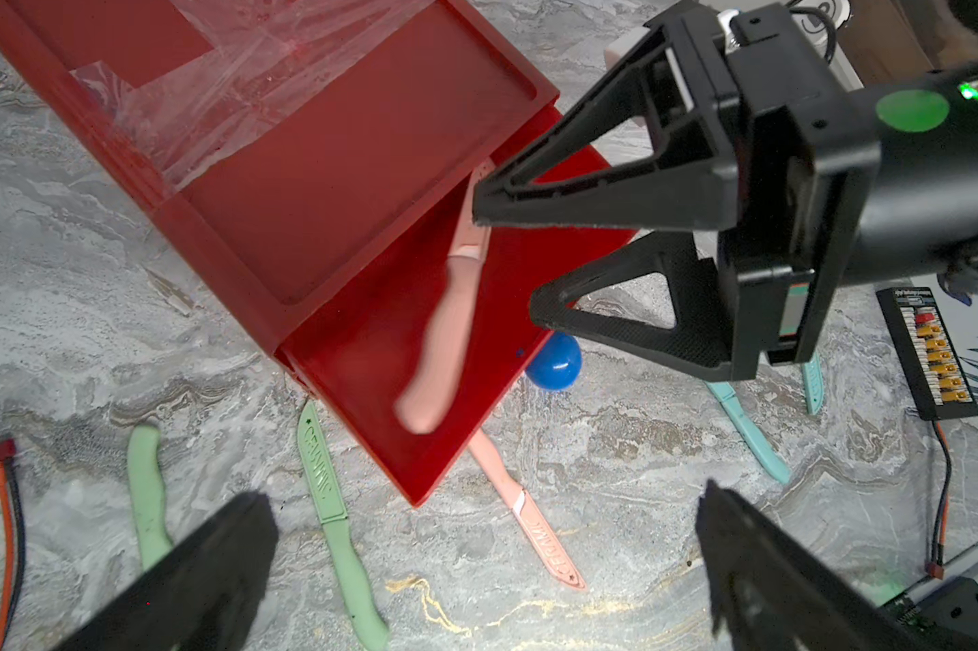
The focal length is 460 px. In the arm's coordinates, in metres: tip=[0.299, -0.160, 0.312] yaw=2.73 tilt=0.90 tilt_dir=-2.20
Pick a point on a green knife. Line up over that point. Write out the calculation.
Green knife: at (356, 589)
Going straight down, the gripper lands at: (425, 494)
Gap right in the image ≈ -0.018 m
Gap up in the image ≈ -0.067 m
Image right, in the arm's axes = (cos(yaw), sin(yaw)) = (cos(2.73), sin(2.73)) = (-0.916, 0.400)
Image up, in the arm's axes = (-sin(yaw), cos(yaw)) = (-0.400, -0.916)
Move = gap right * image right + gap up * image up = -0.018 * (-0.916, 0.400) + (-0.067) * (-0.400, -0.916) = (0.043, 0.054) m
Goal = tip + move = (0.299, -0.160) + (0.043, 0.054) = (0.342, -0.106) m
Distance to move = sqrt(0.043^2 + 0.054^2) = 0.069 m
Lined up before moving (within 0.02 m)? 0.069 >= 0.02, so no
